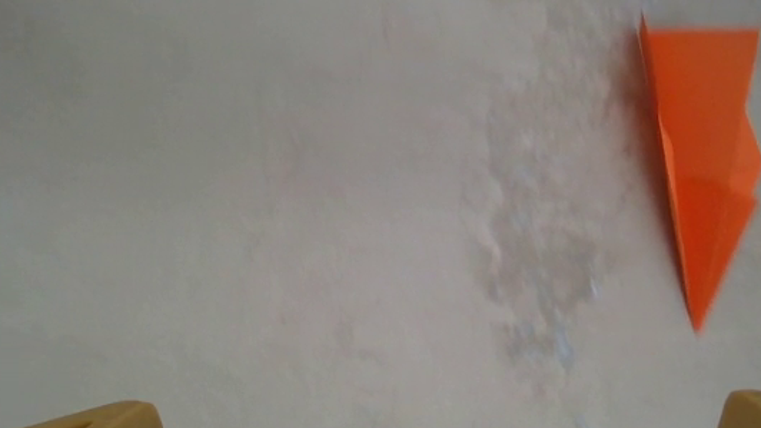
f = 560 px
1. Depth of the orange paper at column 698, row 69 from the viewer, in inches? Just the number.
13.9
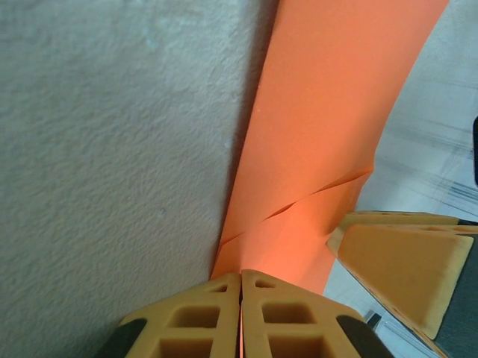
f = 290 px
2. Depth of the thin bright orange paper sheet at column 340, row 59 from the viewer, in inches? Just the number.
3.3
